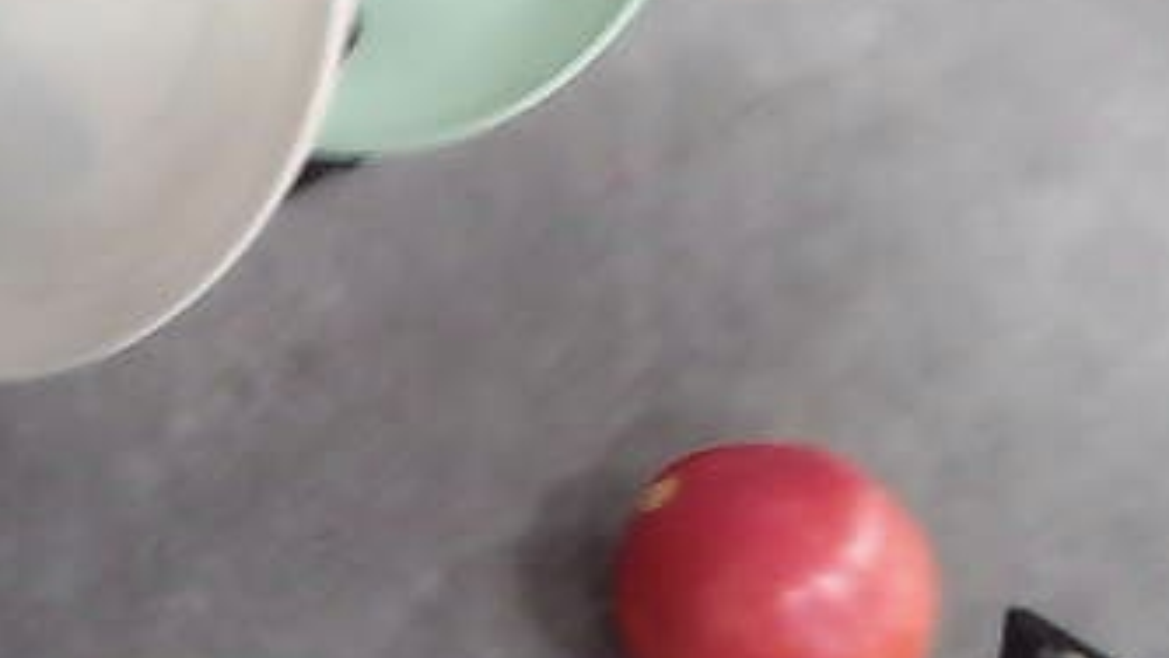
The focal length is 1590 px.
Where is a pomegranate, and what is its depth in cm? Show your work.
Pixel: (775, 572)
Edges: (617, 598), (936, 598)
Size in pixels = 936 - 617 = 319 px
Real size ≈ 8.2 cm
Depth = focal length · real size / size in pixels = 1590 · 8.2 / 319 = 40.9 cm
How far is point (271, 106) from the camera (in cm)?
34.0
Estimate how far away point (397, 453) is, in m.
0.450
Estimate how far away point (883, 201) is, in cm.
62.4
